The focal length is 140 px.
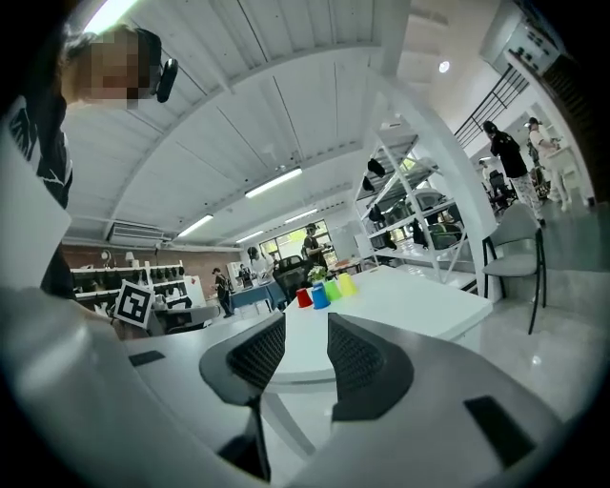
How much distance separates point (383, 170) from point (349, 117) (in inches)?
54.01

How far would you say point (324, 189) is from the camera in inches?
169.27

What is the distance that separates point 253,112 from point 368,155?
2475 mm

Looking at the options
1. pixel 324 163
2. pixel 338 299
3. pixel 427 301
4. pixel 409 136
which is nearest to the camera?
pixel 427 301

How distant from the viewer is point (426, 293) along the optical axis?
1.094 ft

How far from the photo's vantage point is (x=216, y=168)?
2.072 m

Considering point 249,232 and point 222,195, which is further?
point 249,232

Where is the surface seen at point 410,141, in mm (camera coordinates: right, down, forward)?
(1247, -1219, 1284)

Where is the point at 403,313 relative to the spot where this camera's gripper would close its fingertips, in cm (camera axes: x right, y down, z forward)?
(25.0, 12.0, 19.2)

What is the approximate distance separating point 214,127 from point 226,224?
3.273 meters

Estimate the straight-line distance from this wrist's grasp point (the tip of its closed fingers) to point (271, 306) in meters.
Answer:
2.328

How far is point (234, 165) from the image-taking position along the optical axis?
86.22 inches

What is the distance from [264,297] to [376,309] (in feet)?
6.931

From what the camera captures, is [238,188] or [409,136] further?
[238,188]

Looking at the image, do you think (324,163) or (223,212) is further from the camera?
(223,212)

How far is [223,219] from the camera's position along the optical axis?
3.861 meters

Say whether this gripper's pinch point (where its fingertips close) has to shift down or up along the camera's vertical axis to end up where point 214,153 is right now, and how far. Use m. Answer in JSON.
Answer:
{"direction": "up", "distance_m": 1.423}

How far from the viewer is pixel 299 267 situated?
1847mm

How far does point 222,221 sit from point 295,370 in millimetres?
4529

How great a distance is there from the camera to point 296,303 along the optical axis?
72.4 cm

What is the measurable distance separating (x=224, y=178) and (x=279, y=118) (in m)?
1.492

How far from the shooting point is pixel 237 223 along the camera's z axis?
4.490 meters

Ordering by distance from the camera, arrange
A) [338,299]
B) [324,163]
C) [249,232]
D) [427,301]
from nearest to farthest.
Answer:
[427,301], [338,299], [324,163], [249,232]

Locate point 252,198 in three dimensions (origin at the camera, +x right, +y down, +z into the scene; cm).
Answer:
(-135.1, -113.2, 343.4)

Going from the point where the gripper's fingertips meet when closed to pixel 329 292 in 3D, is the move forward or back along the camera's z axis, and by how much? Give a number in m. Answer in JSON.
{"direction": "forward", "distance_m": 0.494}

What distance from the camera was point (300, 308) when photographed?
0.633m

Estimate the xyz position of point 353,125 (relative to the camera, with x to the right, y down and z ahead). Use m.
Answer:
(0.849, -2.120, 2.094)
